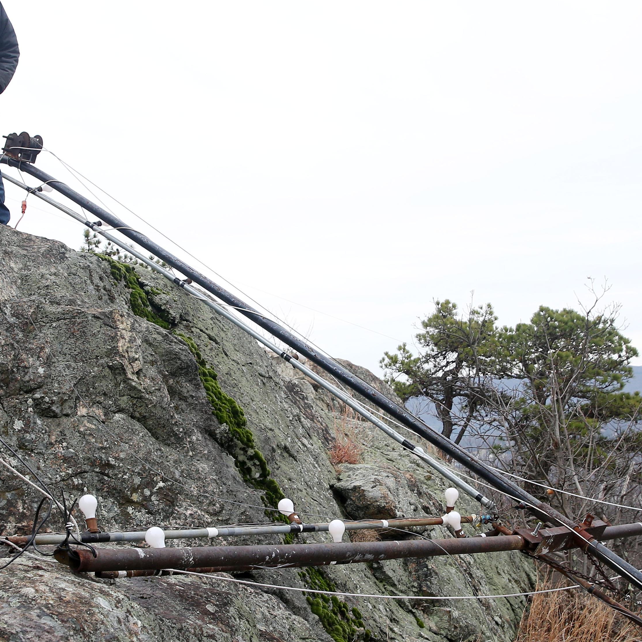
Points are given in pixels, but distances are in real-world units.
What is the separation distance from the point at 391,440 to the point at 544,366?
6792 millimetres

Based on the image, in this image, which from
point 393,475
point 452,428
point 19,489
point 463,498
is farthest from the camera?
point 452,428

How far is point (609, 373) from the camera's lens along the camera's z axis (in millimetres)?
15176

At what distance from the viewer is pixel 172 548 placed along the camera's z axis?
9.84ft

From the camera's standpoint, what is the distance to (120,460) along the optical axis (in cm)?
432

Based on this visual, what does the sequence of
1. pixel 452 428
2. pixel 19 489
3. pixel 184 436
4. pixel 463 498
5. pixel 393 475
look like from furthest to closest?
1. pixel 452 428
2. pixel 463 498
3. pixel 393 475
4. pixel 184 436
5. pixel 19 489

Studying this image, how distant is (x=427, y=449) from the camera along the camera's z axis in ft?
33.8

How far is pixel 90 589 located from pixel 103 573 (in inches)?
3.9

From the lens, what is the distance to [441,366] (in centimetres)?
1688

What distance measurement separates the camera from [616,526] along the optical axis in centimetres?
596

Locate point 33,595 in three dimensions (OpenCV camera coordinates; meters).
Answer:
(-1.07, 1.03, 2.73)

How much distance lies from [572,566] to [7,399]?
4.46 meters

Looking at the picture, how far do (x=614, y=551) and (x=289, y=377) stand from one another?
6537 millimetres

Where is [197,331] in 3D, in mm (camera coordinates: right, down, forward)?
(-1017, 92, 6191)

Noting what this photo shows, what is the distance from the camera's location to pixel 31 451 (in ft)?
13.5

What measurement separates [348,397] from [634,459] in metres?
10.3

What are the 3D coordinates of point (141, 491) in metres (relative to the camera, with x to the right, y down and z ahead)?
(-1.04, 0.98, 4.29)

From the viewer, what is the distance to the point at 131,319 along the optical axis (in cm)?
512

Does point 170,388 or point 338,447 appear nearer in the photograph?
point 170,388

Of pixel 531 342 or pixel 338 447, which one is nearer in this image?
pixel 338 447

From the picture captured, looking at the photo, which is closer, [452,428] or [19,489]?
[19,489]

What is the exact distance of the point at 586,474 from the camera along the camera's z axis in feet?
33.8

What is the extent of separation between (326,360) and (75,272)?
1.98m
